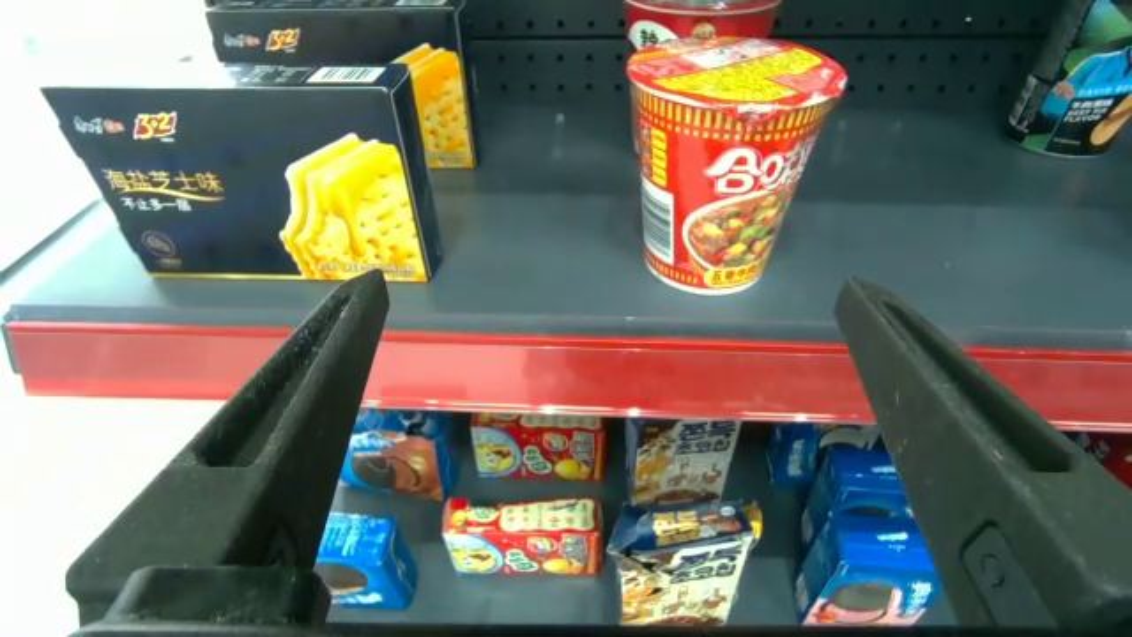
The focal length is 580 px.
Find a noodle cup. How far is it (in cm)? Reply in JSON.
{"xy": [733, 168], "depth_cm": 24.3}
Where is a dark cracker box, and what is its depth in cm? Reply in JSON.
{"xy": [248, 177], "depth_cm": 27.6}
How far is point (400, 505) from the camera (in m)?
0.66
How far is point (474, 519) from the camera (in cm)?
57.2
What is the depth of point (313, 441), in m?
0.09
